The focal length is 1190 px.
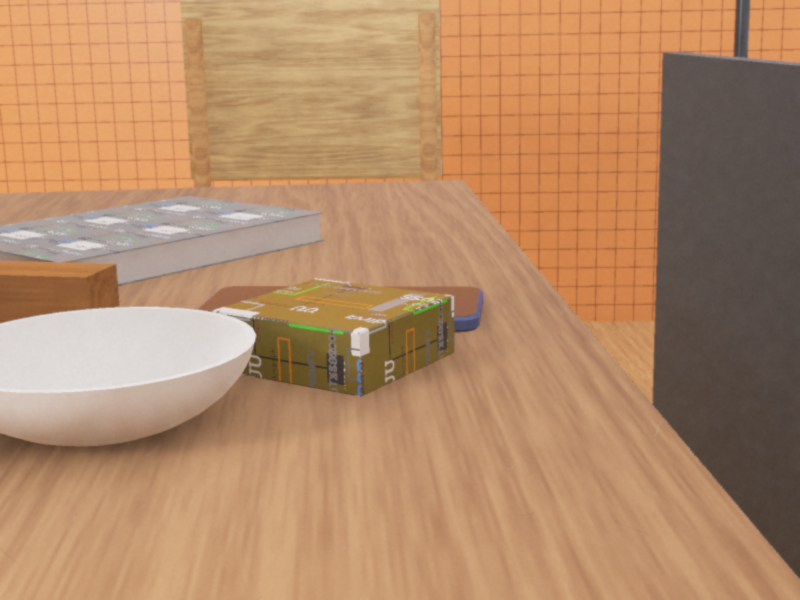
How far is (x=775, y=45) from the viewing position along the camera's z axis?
303.9 cm

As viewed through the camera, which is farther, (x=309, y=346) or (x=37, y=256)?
(x=37, y=256)

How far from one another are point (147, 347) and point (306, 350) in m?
0.072

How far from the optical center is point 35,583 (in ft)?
1.119

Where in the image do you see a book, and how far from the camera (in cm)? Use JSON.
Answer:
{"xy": [161, 236], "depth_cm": 77.2}

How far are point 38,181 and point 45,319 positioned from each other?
2843 mm

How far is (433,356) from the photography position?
549mm

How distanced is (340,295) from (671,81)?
0.677m

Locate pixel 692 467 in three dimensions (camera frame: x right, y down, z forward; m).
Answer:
(0.103, 0.059, 0.417)

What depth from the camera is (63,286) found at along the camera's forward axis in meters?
0.599

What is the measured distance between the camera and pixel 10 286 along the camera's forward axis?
606 millimetres

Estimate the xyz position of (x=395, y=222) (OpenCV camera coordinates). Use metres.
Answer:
(-0.004, -0.061, 0.934)

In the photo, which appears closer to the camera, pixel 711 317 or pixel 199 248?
pixel 199 248

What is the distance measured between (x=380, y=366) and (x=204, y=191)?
2.153 ft

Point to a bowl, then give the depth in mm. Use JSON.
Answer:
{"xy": [115, 361], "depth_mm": 520}

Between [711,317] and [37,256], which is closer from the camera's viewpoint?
[37,256]

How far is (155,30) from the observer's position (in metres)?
3.109

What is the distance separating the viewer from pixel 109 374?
51.6cm

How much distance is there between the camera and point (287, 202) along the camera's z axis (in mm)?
1050
